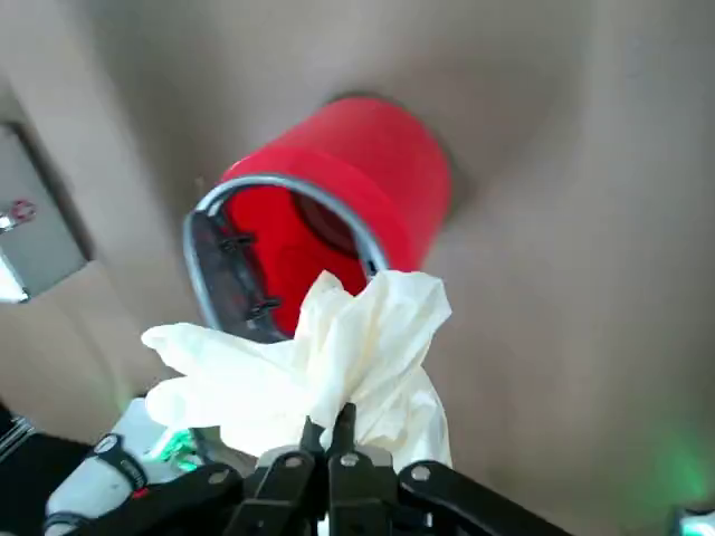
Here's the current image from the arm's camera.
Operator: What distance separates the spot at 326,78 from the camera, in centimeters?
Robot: approx. 44.7 centimeters
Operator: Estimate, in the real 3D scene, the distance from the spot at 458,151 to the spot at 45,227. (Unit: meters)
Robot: approx. 0.646 meters
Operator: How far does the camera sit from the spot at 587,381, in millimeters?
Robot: approx. 538 millimeters
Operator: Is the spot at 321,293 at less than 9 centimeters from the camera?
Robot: no
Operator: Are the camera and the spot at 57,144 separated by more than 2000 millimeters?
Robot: no
